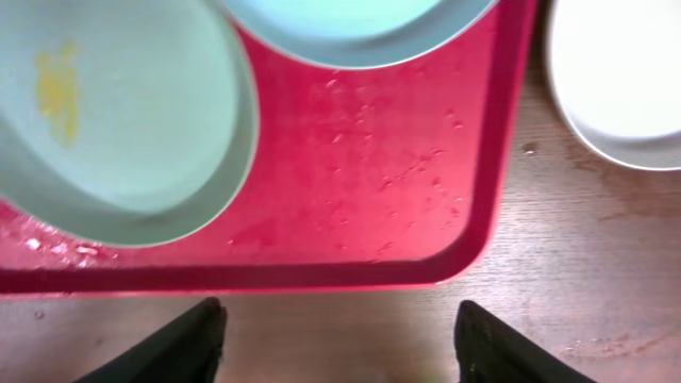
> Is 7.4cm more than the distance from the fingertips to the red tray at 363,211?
No
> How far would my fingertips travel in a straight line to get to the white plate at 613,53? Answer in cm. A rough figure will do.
24cm
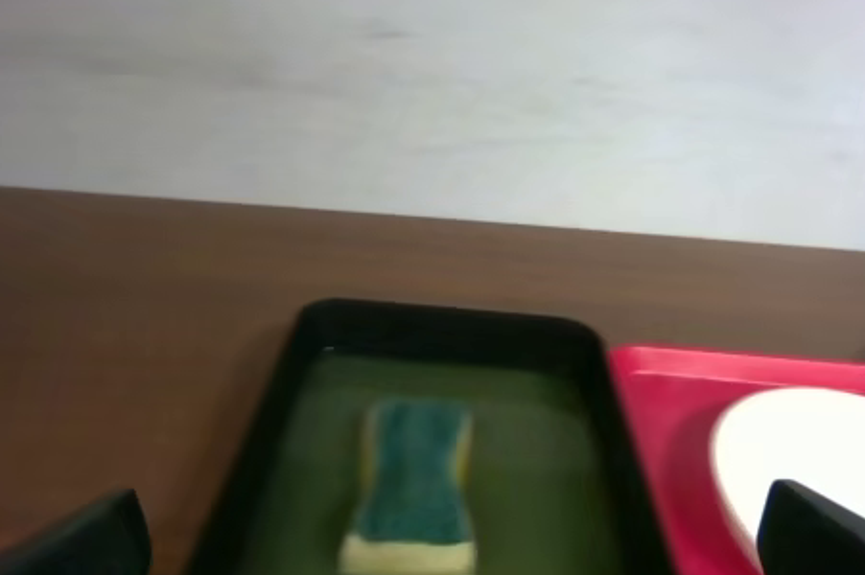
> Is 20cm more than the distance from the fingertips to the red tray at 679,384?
No
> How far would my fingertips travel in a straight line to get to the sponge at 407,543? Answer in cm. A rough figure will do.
18cm
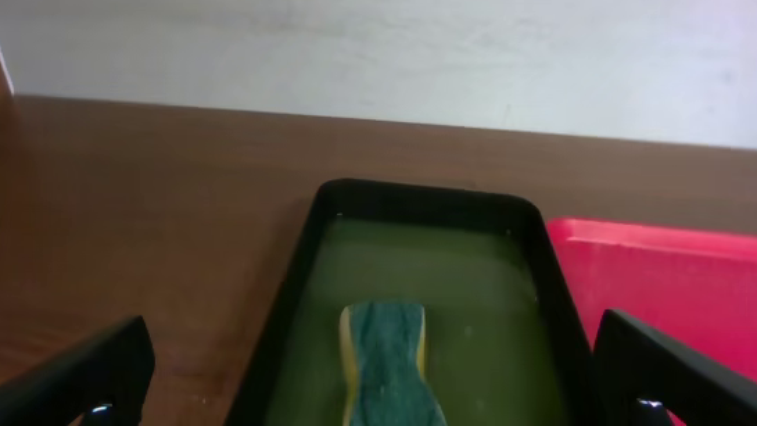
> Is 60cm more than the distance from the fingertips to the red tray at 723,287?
Yes
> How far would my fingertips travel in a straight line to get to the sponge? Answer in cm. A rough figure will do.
16cm
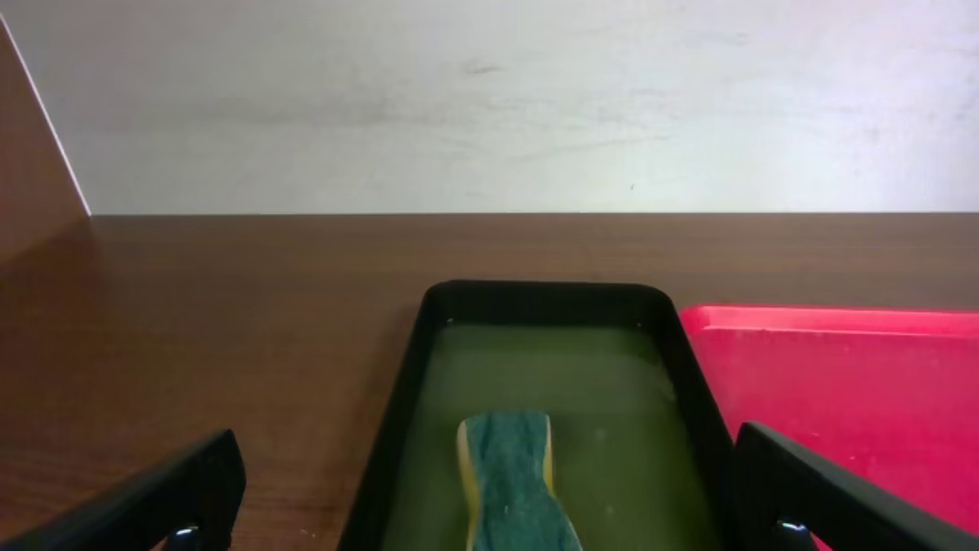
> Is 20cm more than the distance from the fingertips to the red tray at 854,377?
No
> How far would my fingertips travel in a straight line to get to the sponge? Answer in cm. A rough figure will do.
16cm
